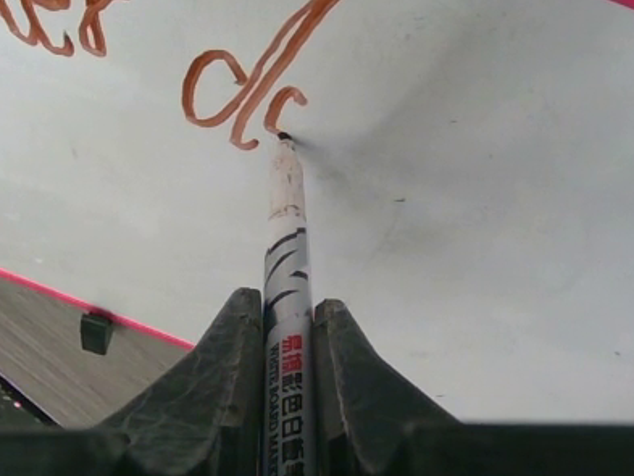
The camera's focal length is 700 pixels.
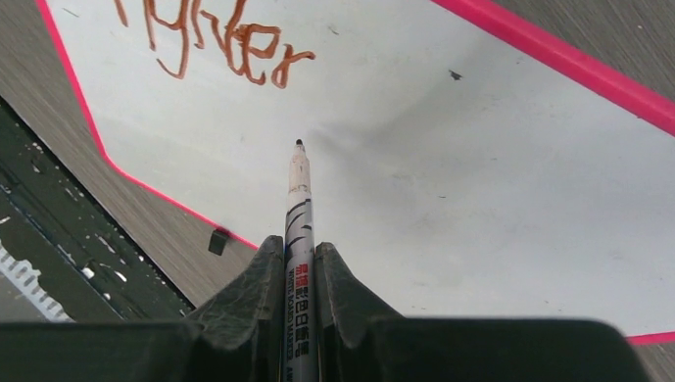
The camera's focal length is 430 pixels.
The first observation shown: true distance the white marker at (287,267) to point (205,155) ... 7 cm
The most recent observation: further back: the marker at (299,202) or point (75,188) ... Point (75,188)
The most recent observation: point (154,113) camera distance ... 24 cm
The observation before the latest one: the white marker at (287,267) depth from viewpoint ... 14 cm
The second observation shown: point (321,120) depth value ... 19 cm
